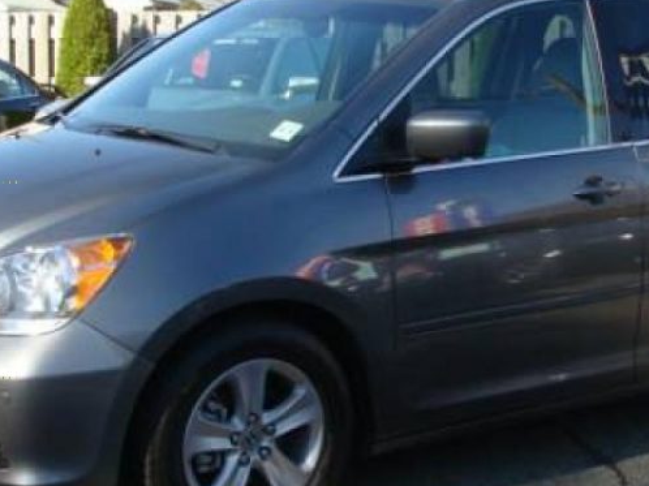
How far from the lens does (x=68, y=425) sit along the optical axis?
11.9 feet

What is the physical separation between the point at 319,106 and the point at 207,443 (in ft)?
4.02

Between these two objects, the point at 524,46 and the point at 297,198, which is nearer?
the point at 297,198

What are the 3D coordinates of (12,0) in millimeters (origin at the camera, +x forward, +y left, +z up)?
(29663, 7320, 5691)

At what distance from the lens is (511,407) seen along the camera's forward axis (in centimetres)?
455

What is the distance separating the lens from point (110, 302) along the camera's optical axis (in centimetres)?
366

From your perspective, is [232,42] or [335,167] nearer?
[335,167]

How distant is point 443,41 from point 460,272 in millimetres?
843

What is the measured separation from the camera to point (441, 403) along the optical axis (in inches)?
172

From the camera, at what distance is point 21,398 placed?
3.59 metres

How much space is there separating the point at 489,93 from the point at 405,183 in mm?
595

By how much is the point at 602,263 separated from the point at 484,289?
23.0 inches

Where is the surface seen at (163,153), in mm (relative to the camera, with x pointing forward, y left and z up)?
(4286, 545, 305)

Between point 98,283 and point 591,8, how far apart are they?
236 cm

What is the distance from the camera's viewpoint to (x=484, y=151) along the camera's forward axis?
4.42 metres

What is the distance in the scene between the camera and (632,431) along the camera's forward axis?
5392 mm

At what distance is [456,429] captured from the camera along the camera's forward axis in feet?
14.6

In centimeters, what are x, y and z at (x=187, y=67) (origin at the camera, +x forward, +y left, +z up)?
(506, 55, 71)

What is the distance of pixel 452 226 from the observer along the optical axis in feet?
14.0

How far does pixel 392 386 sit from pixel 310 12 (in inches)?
63.0
